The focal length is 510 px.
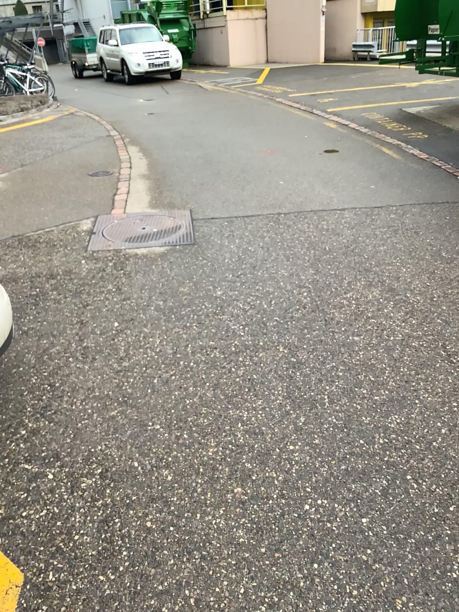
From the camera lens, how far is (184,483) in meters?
1.90

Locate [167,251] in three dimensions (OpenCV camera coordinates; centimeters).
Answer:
(-46, -36, 385)

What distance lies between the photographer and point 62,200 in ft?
16.2

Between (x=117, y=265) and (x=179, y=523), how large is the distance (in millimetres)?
2242

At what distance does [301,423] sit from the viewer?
218cm

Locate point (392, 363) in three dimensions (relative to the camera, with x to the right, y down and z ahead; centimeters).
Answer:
(81, 32, 252)

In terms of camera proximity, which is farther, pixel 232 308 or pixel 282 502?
pixel 232 308

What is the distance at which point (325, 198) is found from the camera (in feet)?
15.6

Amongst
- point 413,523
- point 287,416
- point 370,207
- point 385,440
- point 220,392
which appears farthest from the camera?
point 370,207

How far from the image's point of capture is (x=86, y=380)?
248cm

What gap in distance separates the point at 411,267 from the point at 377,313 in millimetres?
692

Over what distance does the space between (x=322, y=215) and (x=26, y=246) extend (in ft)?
8.05

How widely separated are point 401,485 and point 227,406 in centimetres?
79

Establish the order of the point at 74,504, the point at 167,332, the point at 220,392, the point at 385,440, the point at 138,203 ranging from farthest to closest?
the point at 138,203
the point at 167,332
the point at 220,392
the point at 385,440
the point at 74,504

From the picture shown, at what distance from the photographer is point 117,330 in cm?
288

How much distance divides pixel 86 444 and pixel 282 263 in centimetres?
198

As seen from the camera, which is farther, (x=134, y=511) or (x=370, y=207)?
(x=370, y=207)

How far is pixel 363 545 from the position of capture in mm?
1655

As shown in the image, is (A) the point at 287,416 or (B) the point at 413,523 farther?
(A) the point at 287,416

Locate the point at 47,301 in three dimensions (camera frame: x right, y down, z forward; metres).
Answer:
(-1.13, 0.01, 3.21)

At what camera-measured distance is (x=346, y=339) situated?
8.95ft

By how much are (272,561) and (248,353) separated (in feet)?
3.82

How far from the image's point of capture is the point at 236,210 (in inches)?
181
